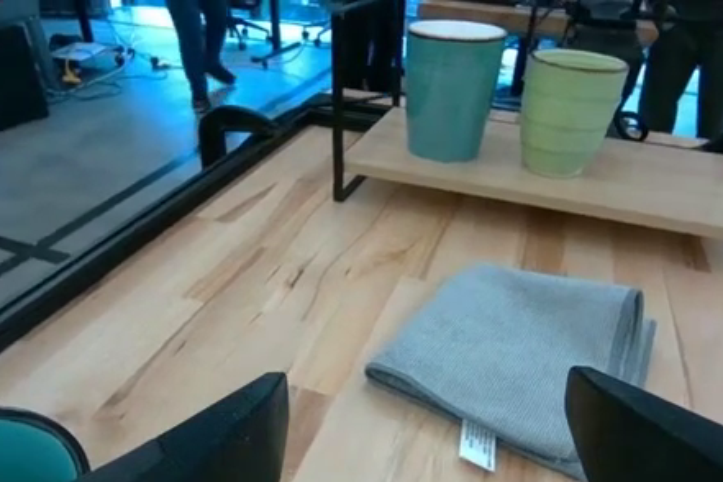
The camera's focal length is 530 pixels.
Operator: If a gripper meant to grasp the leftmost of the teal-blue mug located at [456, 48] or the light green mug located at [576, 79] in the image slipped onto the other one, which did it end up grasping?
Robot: The light green mug.
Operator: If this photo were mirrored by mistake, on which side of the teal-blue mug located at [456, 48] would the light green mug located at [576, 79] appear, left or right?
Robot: Left.
